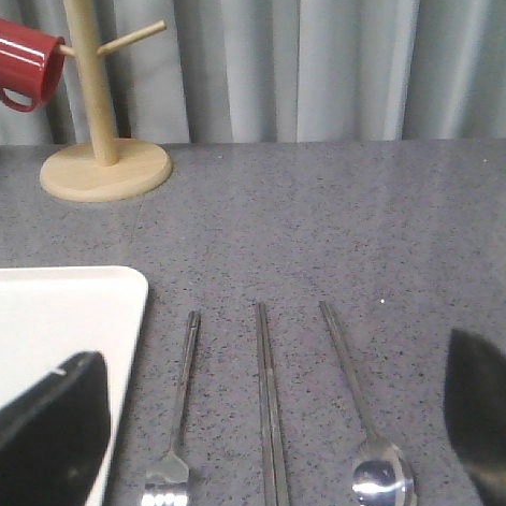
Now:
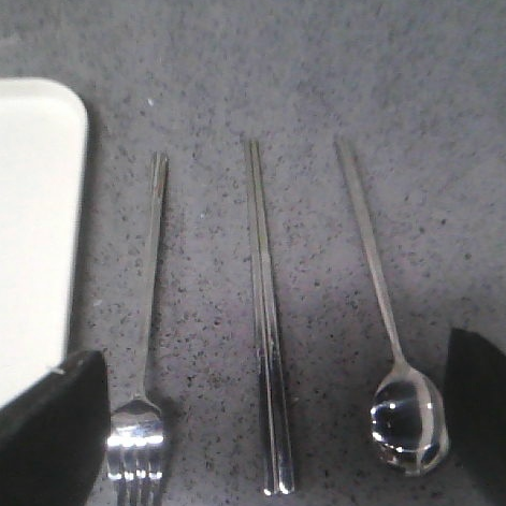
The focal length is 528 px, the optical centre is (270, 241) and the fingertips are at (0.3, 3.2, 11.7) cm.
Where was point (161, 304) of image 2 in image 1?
[190, 404]
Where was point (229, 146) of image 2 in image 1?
[244, 307]
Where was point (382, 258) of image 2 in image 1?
[357, 375]
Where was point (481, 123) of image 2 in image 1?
[423, 295]
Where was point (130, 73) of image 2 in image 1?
[178, 267]
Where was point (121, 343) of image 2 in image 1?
[158, 429]
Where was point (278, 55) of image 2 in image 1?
[279, 257]
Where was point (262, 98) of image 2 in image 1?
[268, 280]
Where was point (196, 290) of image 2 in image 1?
[216, 395]
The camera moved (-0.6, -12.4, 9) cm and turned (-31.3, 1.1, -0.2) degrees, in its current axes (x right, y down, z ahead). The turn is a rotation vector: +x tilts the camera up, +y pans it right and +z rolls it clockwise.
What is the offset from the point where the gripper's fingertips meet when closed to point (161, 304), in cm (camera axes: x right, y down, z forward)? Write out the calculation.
Same point in image 1: (190, 404)
Lens distortion: small
Without the rotation = (190, 404) rotated by (31.3, -1.1, 0.2) degrees = (181, 108)
Shift in y = 108 − 304 = -196 px
Pixels from centre = 108 − 241 = -133 px
Depth = (focal length × move down − pixels from centre × move ahead) ÷ shift = (528 × (-12.4) − (-133) × 9) ÷ (-196) = (-6547.2 − (-1197)) ÷ (-196) = -5350.2 ÷ (-196) = 27.3 cm
Right of the camera = (x − centre x) × depth ÷ focal length = (161 − 270) × 27.3 ÷ 528 = -5.6 cm
Down from the camera = (y − centre y) × depth ÷ focal length = (304 − 241) × 27.3 ÷ 528 = 3.3 cm
From the fingertips = (right, down, depth) − fingertips = (-5.6, 3.3, 27.3) − (0.3, 3.2, 11.7) = (-5.9, 0.1, 15.6) cm
Is that point where the fingertips would close? no
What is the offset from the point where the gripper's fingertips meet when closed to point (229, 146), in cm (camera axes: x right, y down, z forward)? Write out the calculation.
Same point in image 1: (244, 307)
Lens distortion: small
Without the rotation = (244, 307) rotated by (31.3, -1.1, 0.2) degrees = (231, 4)
Shift in y = 4 − 146 = -142 px
Pixels from centre = 4 − 241 = -237 px
Depth = (focal length × move down − pixels from centre × move ahead) ÷ shift = (528 × (-12.4) − (-237) × 9) ÷ (-142) = (-6547.2 − (-2133)) ÷ (-142) = -4414.2 ÷ (-142) = 31.1 cm
Right of the camera = (x − centre x) × depth ÷ focal length = (229 − 270) × 31.1 ÷ 528 = -2.4 cm
Down from the camera = (y − centre y) × depth ÷ focal length = (146 − 241) × 31.1 ÷ 528 = -5.6 cm
From the fingertips = (right, down, depth) − fingertips = (-2.4, -5.6, 31.1) − (0.3, 3.2, 11.7) = (-2.7, -8.8, 19.4) cm
Is that point where the fingertips would close? no
